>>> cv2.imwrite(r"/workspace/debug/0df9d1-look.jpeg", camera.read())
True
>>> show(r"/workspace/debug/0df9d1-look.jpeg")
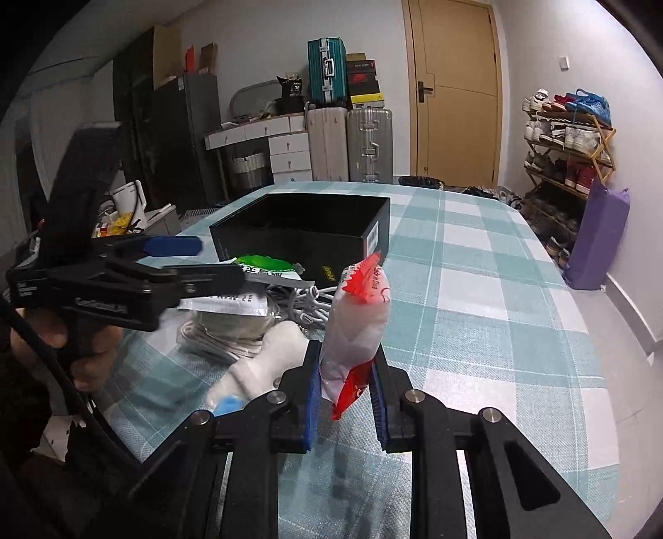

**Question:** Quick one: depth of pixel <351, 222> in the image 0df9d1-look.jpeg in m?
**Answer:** 0.33 meters

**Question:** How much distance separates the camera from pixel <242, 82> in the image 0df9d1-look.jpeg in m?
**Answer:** 1.76 meters

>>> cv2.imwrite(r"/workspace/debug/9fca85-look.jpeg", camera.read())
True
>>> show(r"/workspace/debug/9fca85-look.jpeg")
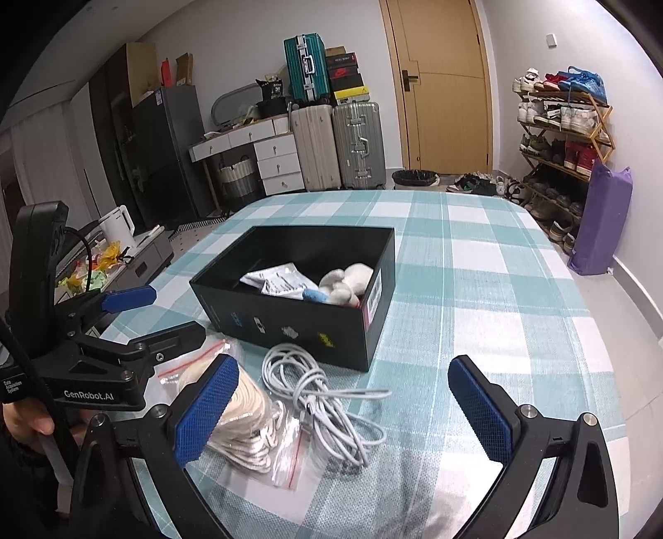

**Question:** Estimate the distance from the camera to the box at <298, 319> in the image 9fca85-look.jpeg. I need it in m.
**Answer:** 0.19 meters

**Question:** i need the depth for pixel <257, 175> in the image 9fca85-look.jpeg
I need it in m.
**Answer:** 1.99 meters

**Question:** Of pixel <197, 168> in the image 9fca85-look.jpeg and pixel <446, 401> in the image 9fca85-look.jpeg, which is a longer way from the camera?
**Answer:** pixel <197, 168> in the image 9fca85-look.jpeg

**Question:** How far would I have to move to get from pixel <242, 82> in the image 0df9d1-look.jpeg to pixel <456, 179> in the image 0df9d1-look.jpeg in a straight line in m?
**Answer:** 2.38 meters

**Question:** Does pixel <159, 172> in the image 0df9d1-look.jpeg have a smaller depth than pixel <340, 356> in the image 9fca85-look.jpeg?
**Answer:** no

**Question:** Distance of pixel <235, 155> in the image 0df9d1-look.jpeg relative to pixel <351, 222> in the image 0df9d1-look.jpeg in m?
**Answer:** 2.47 meters

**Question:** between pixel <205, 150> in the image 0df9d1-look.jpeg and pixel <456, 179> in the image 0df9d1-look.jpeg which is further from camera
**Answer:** pixel <456, 179> in the image 0df9d1-look.jpeg

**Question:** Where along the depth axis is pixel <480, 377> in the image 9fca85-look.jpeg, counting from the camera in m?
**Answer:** 0.08 meters

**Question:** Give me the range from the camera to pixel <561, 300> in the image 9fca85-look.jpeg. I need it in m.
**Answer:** 0.22 meters

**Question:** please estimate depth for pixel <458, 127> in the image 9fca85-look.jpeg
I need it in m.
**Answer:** 1.86 meters

